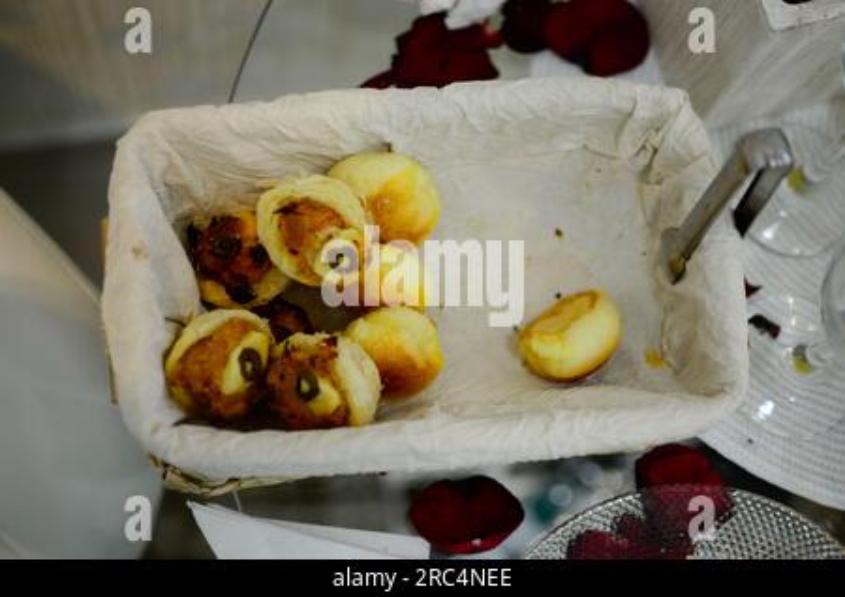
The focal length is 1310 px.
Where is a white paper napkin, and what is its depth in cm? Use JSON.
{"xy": [297, 539], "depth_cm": 62.1}
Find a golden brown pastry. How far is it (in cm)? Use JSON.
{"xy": [393, 194], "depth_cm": 62.3}
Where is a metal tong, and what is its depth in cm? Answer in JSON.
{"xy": [738, 169], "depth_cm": 54.3}
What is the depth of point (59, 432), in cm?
60.0
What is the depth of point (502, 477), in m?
0.65
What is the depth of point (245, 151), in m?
0.62
